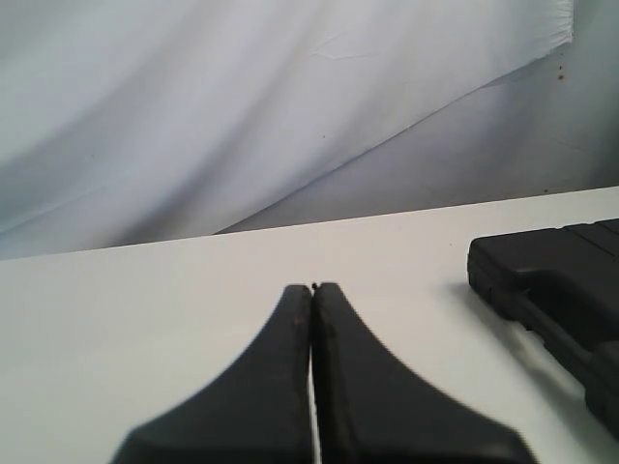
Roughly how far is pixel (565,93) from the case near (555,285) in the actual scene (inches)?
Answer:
~27.0 in
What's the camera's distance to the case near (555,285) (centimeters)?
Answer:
~43.8 cm
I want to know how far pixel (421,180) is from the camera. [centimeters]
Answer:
~100.2 cm
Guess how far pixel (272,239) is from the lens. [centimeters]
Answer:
~68.1 cm
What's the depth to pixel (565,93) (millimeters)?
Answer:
~977 mm
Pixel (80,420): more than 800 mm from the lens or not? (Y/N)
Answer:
N
